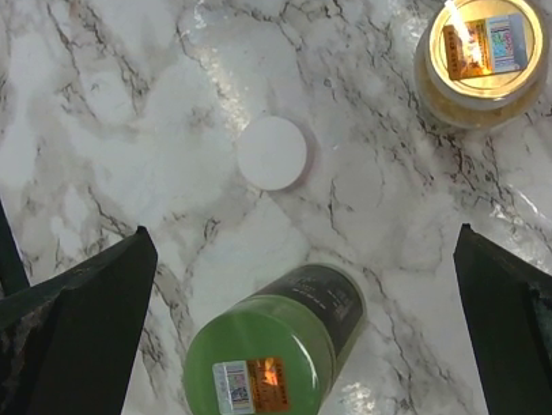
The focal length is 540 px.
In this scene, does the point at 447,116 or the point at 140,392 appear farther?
the point at 140,392

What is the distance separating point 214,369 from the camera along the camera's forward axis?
0.187 meters

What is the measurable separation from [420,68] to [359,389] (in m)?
0.170

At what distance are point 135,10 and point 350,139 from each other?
0.479 ft

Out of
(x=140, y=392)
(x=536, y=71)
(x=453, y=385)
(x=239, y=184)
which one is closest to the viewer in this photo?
(x=536, y=71)

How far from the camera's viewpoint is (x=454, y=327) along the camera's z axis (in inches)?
10.37

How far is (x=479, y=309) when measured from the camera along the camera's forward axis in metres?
0.126

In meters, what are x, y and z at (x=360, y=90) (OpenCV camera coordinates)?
(0.044, -0.061, 0.271)

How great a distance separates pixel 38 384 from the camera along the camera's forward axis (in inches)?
3.78

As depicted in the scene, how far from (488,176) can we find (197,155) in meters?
0.155

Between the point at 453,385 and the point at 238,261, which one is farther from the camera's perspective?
the point at 238,261

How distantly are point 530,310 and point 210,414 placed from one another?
0.418 feet

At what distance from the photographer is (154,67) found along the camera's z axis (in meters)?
0.305

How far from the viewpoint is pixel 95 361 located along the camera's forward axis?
11.8 centimetres

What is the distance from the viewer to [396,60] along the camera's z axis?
26.5 centimetres

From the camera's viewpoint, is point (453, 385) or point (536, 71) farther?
point (453, 385)

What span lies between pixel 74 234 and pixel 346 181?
6.51 inches

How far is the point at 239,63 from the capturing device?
0.952 feet

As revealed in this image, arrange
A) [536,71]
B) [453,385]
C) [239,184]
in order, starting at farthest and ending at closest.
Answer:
[239,184], [453,385], [536,71]

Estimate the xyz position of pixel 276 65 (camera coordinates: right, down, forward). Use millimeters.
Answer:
(1, -76, 284)

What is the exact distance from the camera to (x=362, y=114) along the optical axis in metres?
0.272

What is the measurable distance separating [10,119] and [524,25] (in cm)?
29.8

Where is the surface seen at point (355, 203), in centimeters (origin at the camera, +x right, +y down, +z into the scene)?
(4.2, -0.2, 27.5)
